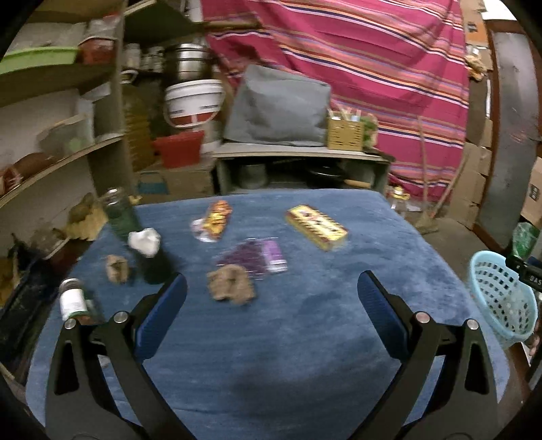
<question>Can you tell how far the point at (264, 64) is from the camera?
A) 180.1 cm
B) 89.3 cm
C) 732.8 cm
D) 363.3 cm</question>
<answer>B)</answer>
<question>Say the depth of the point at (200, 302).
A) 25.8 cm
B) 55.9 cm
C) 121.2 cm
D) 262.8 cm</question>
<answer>A)</answer>
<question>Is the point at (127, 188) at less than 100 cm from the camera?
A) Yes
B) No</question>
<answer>A)</answer>
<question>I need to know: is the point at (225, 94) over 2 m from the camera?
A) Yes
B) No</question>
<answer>B)</answer>
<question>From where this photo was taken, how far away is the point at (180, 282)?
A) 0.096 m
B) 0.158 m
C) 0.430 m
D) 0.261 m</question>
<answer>A)</answer>
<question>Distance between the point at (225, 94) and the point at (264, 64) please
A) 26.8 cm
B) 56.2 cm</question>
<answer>A)</answer>
